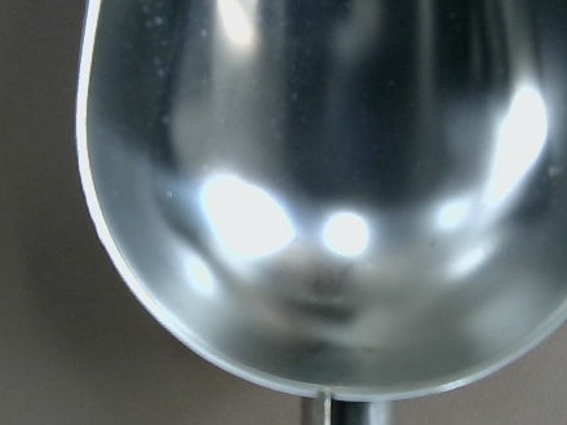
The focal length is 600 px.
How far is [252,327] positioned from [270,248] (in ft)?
0.070

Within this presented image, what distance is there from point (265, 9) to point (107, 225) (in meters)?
0.061

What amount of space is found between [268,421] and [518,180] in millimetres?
91

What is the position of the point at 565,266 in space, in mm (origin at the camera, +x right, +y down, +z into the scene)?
(58, 11, 122)

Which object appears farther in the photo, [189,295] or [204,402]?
[204,402]

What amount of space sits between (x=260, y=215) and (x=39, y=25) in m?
0.069

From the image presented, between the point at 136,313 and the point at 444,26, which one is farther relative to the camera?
the point at 136,313

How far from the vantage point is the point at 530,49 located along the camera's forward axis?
0.133m

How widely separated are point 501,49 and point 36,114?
111mm

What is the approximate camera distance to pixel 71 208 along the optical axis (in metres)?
0.153

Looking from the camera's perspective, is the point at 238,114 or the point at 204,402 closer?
the point at 238,114

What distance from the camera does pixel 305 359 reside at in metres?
0.121

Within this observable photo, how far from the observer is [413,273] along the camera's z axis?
0.449 ft

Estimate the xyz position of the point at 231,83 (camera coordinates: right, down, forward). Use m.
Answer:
(-0.012, -0.030, 0.140)

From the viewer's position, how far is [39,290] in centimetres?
15.8

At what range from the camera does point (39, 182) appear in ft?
0.498

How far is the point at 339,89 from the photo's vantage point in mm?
142

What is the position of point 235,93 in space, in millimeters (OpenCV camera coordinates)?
(-11, -28, 141)

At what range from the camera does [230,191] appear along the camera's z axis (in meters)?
0.140

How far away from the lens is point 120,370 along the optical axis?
16.2 centimetres

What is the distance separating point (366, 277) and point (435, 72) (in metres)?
0.050
